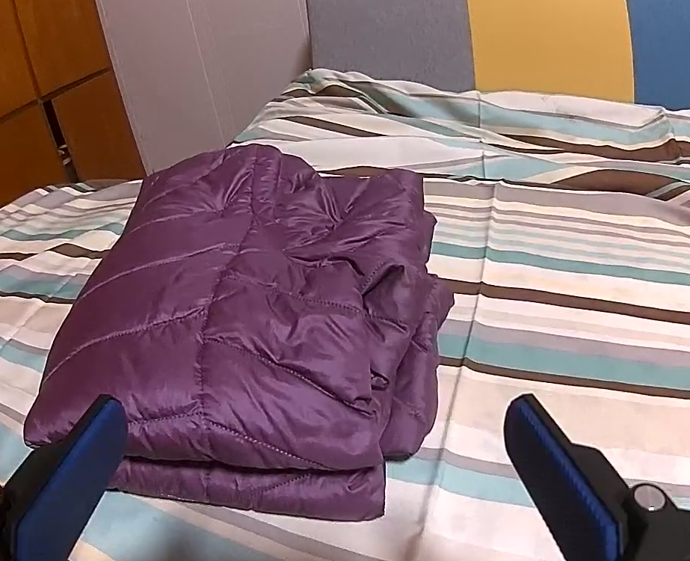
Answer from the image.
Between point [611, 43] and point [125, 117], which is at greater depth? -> point [125, 117]
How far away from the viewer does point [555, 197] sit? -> about 17.2 inches
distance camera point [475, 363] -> about 11.2 inches
